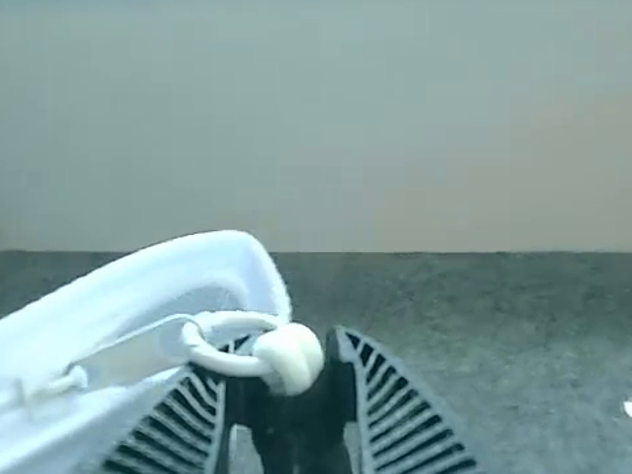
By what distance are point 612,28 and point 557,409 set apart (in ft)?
0.823

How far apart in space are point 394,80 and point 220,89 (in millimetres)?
125

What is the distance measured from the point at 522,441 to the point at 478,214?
0.206 meters

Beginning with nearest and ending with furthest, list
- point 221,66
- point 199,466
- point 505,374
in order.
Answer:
point 199,466, point 505,374, point 221,66

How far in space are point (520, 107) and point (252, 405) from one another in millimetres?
372

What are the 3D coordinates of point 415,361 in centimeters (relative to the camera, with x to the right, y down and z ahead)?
(6.1, 7.7, 36.2)

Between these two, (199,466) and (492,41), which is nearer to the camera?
(199,466)

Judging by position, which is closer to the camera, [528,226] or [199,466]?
[199,466]

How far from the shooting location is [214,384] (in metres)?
0.108

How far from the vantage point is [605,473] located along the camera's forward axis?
11.32 inches

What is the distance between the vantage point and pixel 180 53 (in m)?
0.407

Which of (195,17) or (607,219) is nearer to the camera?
(195,17)

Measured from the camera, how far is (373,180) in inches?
18.20

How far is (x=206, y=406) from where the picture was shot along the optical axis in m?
0.101

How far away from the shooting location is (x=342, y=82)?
421mm

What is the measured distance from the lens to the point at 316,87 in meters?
0.424

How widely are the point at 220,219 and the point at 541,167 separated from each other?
0.258 meters

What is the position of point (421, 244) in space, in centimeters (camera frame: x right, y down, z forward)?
(8.6, 0.6, 48.3)

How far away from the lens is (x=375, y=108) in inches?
16.97

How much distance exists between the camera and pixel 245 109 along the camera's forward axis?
1.422 ft

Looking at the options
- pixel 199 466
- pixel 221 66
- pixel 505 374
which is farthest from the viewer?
pixel 221 66

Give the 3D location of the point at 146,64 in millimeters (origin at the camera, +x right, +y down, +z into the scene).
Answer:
(-117, -119, 414)

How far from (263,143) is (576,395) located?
10.74 inches
